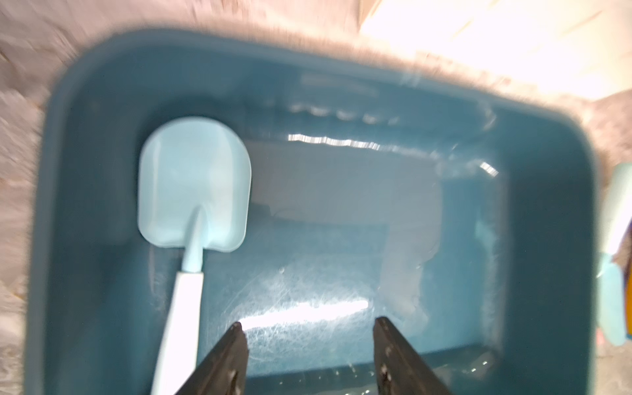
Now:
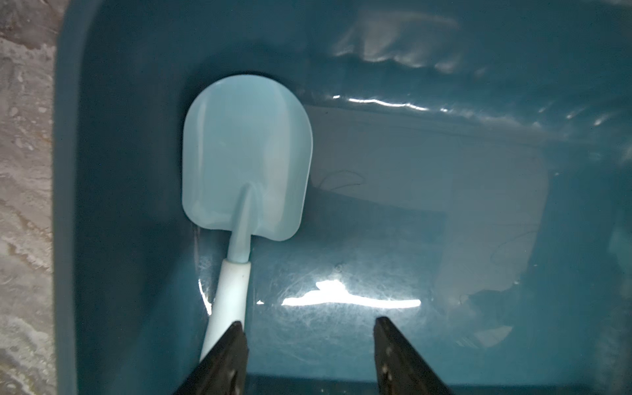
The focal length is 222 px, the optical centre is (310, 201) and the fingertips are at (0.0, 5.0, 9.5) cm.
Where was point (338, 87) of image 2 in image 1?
[271, 128]
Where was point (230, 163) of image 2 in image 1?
[182, 188]
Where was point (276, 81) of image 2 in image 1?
[219, 121]
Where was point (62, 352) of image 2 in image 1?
[29, 357]
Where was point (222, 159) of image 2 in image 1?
[175, 185]
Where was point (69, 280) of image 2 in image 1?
[42, 296]
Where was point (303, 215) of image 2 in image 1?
[247, 227]
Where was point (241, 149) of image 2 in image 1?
[192, 177]
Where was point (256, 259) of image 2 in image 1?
[209, 270]
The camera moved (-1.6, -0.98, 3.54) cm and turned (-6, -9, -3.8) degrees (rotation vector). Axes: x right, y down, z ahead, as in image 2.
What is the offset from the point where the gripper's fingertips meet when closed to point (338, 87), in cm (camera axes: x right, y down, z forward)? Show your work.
Match in image 1: (271, 128)
Lens distortion: small
Corrected for the turn = (271, 128) rotated by (6, 9, 3.8) degrees = (311, 101)
Parallax in x = 311 - 338 = -27 px
Pixels from centre = 311 - 310 = 1 px
Depth = (focal length · move right - pixels from centre · move ahead) / parallax = (222 · (-1.6) - 1 · 3.54) / (-27) = (-355.2 - 3.54) / (-27) = -358.74 / (-27) = 13.3 cm
Right of the camera ≈ 1.7 cm
Down from the camera ≈ -6.4 cm
From the fingertips = (right, down, depth) - fingertips = (1.7, -6.4, 13.3) - (0.0, 5.0, 9.5) = (1.7, -11.4, 3.8) cm
If I closed now, would that point be between the fingertips? no
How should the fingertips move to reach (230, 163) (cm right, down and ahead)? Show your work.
Match in image 1: (182, 188)
Lens distortion: small
Corrected for the turn = (182, 188) rotated by (6, 9, 3.8) degrees = (225, 159)
Parallax in x = 225 - 230 = -5 px, too small to triangulate
Estimated depth ≈ 12.8 cm
Right of the camera = (x - centre x) · depth / focal length = (230 - 310) · 12.8 / 222 = -4.6 cm
Down from the camera = (y - centre y) · depth / focal length = (163 - 201) · 12.8 / 222 = -2.2 cm
From the fingertips = (right, down, depth) - fingertips = (-4.6, -2.2, 12.8) - (0.0, 5.0, 9.5) = (-4.6, -7.2, 3.3) cm
If I closed now, would that point be between the fingertips? no
